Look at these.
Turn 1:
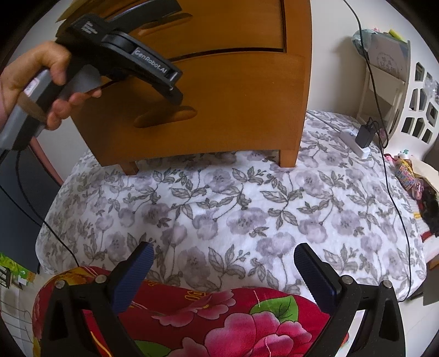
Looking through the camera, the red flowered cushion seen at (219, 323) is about 0.10 m away.
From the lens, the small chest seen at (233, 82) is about 0.21 m away.
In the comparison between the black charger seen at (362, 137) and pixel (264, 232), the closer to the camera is pixel (264, 232).
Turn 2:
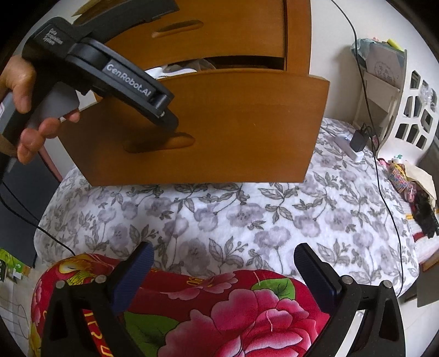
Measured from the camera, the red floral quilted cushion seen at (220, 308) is 0.11 m away.
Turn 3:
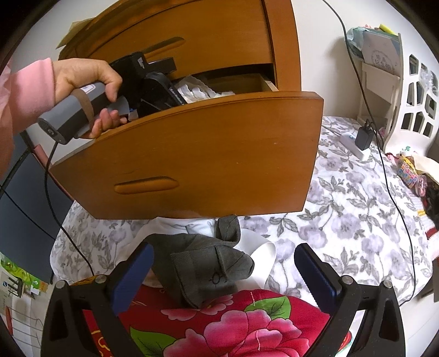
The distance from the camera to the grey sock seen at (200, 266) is 0.18 m.
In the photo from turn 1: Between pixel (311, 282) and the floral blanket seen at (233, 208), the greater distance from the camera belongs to the floral blanket seen at (233, 208).
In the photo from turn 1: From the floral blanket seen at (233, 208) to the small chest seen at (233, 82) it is 0.23 m.
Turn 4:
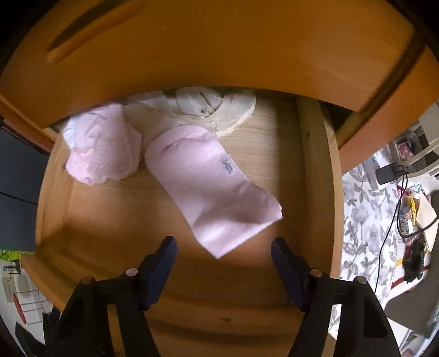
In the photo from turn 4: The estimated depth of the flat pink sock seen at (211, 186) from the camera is 0.17 m.
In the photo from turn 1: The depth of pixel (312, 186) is 0.34 m.
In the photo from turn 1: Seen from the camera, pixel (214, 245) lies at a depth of 0.30 m.
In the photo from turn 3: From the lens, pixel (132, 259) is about 0.08 m away.
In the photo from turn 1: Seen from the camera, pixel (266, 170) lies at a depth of 0.39 m.
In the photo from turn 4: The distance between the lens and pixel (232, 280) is 0.16 m.
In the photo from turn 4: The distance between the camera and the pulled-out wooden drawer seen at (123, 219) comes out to 0.19 m.
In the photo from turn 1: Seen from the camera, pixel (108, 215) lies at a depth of 0.37 m.
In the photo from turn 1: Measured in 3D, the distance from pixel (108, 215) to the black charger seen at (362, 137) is 0.75 m.
